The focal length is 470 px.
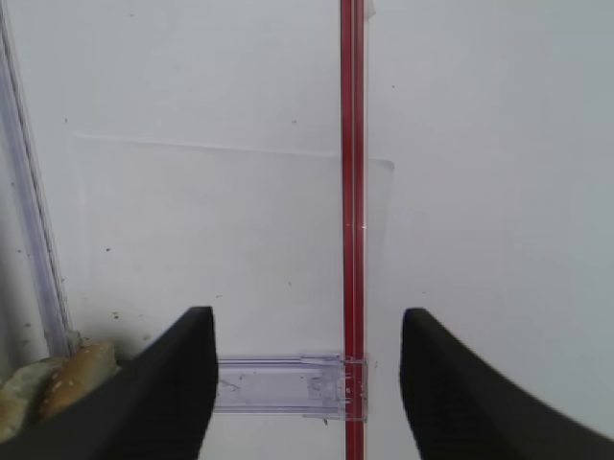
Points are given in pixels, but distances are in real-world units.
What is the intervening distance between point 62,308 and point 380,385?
180 mm

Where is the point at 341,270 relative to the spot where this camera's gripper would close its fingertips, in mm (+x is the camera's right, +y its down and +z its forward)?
(17, -4, 125)

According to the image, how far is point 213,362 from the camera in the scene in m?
0.11

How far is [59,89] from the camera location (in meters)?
0.22

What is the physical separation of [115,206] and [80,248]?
0.104 feet

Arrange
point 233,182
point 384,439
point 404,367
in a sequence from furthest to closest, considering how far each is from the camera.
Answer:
point 384,439 → point 233,182 → point 404,367

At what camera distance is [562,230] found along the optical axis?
0.763 ft

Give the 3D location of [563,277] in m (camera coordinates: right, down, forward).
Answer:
(0.129, 0.031, 0.240)

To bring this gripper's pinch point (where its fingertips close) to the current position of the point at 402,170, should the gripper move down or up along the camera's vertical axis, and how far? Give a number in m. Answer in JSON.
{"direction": "up", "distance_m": 0.055}

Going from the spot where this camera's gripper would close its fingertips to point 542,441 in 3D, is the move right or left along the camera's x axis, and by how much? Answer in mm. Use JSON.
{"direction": "right", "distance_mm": 32}

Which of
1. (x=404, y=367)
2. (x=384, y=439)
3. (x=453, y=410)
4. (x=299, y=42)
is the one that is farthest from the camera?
(x=384, y=439)

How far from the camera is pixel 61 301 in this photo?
10.07 inches

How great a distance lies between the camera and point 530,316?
24.7cm

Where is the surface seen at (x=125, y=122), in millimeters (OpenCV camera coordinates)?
(-88, -45, 226)

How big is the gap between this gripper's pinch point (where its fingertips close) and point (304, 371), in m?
0.15

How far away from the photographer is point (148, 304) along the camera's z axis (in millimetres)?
255

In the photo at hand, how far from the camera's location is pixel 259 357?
262 mm

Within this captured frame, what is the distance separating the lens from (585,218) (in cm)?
23.0

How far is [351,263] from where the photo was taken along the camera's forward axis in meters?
0.24

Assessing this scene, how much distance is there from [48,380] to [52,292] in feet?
0.18

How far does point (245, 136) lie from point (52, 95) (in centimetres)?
9.3

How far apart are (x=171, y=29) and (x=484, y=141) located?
6.02 inches

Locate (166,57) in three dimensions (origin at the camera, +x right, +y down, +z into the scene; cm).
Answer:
(-6.6, -7.3, 21.6)

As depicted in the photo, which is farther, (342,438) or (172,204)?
(342,438)

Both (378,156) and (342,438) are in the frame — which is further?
(342,438)

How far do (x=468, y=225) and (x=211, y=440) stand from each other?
0.19 m

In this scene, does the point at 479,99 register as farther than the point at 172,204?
No
